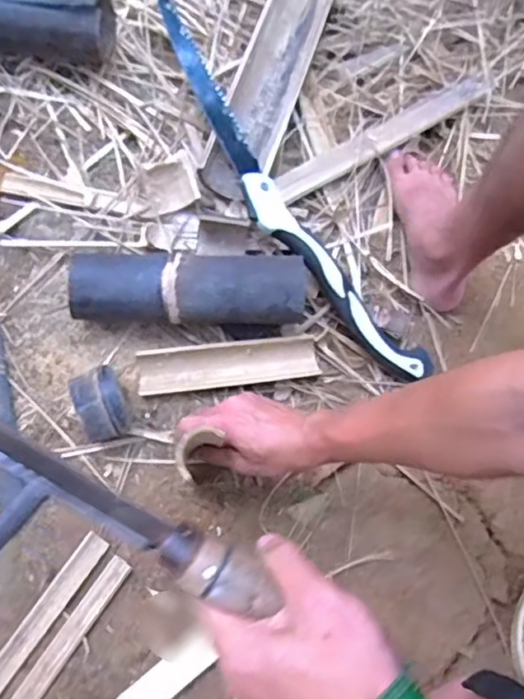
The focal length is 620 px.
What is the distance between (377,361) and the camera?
30.56 inches

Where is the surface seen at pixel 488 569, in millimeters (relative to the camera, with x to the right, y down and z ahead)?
(262, 255, 727)

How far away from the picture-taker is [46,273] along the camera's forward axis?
0.777 meters

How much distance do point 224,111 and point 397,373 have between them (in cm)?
39.8

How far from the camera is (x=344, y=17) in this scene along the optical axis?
909 millimetres

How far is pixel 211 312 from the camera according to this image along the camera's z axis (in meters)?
0.717

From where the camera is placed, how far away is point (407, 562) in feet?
2.344

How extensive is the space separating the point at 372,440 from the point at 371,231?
1.312 ft

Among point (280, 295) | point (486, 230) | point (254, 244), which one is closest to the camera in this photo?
point (486, 230)

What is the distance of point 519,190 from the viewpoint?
546mm

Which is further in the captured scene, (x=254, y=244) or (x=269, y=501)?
(x=254, y=244)

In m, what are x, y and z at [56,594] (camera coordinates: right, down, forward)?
(-0.225, 0.269, 0.675)

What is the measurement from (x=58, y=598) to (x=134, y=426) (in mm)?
203

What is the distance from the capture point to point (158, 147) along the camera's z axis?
0.818m

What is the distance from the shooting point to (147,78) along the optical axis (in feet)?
2.807

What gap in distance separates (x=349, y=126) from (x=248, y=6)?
0.248 metres

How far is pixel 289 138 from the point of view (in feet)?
2.803

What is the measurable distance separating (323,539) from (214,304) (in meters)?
0.301

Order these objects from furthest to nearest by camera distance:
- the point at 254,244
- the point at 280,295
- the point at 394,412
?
the point at 254,244 → the point at 280,295 → the point at 394,412

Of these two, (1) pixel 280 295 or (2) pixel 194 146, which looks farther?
(2) pixel 194 146

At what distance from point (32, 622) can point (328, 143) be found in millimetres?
698

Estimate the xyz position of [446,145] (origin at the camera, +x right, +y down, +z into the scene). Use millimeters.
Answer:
(264, -294, 894)

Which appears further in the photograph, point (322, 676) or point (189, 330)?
point (189, 330)
